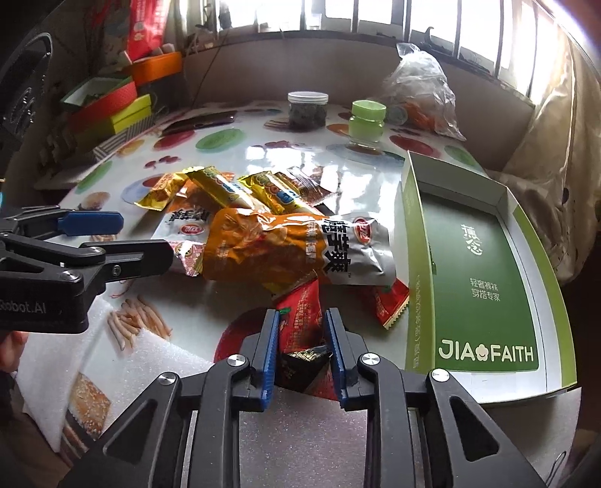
Measured from the camera, the red snack packet seen at (302,312) is 11 cm away.
A straight line from the green box seen at (485,270) to the red snack packet seen at (302,312) would be 16 cm long.
The distance between the lens and the spot at pixel (106,217) is 13 cm.
The distance between the lens and the green box seen at (485,270) is 15 cm.
From the lens, the spot at pixel (422,298) is about 12 cm away.
The estimated depth of the spot at pixel (317,365) from the camera is 10 cm.
